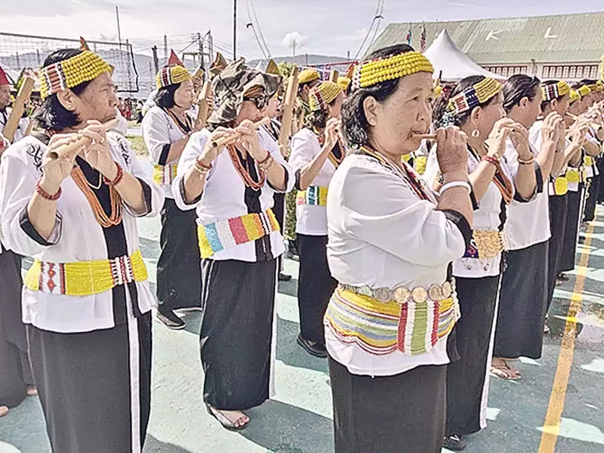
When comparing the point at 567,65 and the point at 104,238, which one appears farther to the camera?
the point at 567,65

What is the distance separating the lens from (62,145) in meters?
1.74

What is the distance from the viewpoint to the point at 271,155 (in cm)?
294

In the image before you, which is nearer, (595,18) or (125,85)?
(125,85)

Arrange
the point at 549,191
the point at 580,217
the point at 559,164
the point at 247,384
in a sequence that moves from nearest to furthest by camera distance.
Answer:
the point at 247,384
the point at 559,164
the point at 549,191
the point at 580,217

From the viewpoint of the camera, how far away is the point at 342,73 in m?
6.38

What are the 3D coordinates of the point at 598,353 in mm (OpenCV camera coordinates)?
(2114, 907, 3969)

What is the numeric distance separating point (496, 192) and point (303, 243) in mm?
1553

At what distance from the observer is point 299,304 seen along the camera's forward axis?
401 cm

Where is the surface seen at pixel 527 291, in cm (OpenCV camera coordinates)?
(148, 43, 364)

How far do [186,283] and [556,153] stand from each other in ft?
9.41

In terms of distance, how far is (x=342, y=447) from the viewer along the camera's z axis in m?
2.03

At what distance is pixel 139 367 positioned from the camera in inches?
88.0

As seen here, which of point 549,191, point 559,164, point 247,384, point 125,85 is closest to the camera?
point 247,384

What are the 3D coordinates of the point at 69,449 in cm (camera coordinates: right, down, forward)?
(-90, 87, 215)

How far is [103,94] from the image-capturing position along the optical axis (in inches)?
82.0

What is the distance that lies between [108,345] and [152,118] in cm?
239

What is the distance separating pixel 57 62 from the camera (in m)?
2.04

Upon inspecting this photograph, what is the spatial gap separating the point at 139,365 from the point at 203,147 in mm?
1160

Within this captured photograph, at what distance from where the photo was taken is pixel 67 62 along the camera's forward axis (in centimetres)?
202

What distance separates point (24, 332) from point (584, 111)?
19.4 feet

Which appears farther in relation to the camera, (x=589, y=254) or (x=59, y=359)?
(x=589, y=254)

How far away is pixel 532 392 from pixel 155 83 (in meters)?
3.65
